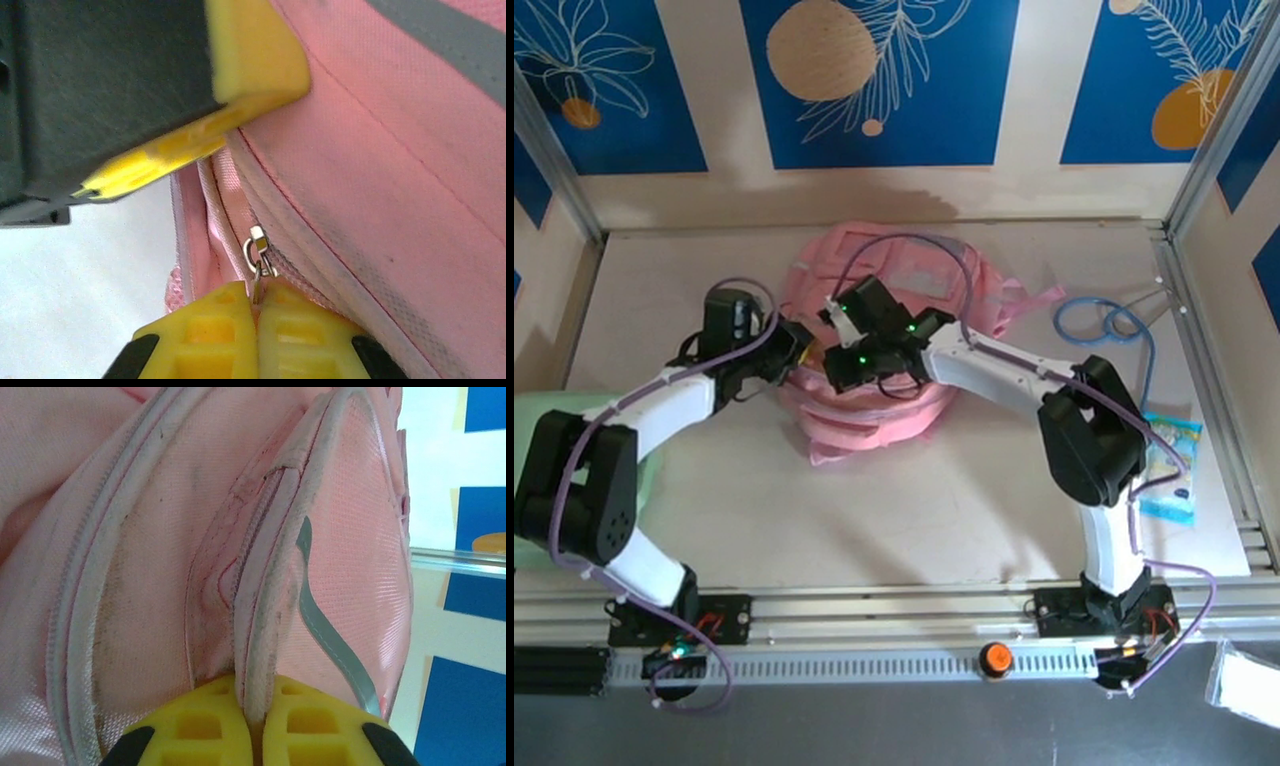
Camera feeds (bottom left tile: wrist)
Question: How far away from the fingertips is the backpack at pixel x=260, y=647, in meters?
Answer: 0.028

